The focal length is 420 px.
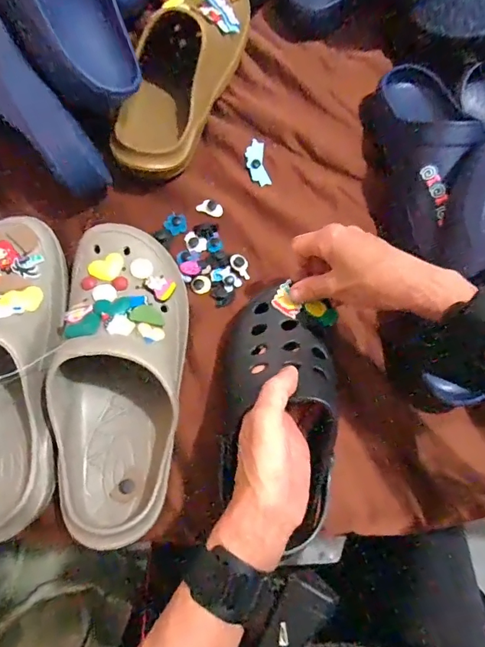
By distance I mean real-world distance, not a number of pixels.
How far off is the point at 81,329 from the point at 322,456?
23.0 cm

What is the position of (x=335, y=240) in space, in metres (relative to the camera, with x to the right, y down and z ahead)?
(0.076, -0.068, 0.354)

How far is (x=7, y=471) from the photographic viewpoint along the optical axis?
380 millimetres

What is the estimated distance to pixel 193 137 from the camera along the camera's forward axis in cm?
49.7

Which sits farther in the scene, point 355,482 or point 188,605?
point 355,482

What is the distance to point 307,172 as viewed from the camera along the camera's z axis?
0.53 metres

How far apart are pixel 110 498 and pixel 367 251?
0.30 metres

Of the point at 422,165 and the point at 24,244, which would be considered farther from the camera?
the point at 422,165

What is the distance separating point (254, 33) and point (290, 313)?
16.61 inches

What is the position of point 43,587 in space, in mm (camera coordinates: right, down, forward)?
(-369, 490, 757)

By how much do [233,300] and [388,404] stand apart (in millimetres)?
192

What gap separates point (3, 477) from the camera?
37.5 centimetres

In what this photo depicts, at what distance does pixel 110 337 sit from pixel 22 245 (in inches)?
5.72

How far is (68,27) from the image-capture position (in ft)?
1.39

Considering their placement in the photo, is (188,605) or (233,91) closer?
(188,605)

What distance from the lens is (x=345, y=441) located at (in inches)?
16.59

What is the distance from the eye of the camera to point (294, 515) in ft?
0.99

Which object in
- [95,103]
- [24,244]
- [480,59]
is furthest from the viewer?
[480,59]

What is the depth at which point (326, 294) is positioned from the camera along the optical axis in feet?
1.19

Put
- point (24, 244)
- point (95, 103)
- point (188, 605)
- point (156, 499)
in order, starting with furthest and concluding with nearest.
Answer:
point (95, 103)
point (24, 244)
point (156, 499)
point (188, 605)

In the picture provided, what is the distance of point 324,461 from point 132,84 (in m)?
0.43

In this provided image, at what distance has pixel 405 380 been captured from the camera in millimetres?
429

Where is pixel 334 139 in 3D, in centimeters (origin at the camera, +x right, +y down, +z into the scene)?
(11.4, -23.0, 54.6)
